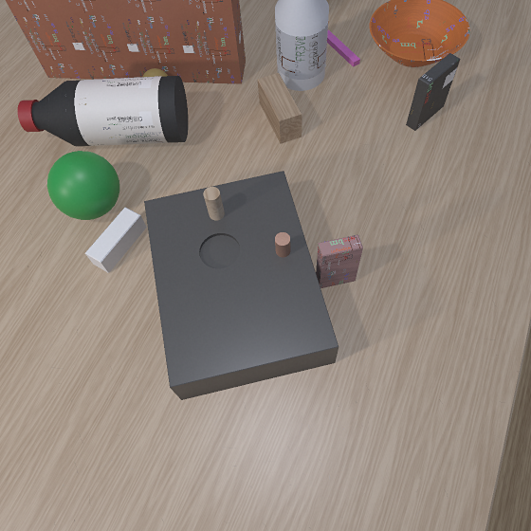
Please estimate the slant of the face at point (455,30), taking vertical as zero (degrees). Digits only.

40

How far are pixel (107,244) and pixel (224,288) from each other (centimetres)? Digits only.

11.9

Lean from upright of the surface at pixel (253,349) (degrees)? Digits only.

90

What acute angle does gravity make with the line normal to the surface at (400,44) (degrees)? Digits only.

0

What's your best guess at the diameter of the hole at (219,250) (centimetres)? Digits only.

3.3

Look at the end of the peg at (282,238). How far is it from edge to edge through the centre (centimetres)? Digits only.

1.2

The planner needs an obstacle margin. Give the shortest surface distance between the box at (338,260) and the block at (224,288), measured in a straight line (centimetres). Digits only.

0.5

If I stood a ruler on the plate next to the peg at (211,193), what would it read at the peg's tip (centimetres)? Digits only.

2.9

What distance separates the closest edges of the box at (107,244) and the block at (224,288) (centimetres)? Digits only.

0.8

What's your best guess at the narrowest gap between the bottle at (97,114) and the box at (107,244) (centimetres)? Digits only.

7.4

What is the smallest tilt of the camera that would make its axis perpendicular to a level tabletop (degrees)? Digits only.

28

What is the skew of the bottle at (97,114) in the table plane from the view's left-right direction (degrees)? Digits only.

0

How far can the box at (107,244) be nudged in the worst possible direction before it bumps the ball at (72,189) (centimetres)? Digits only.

1.1

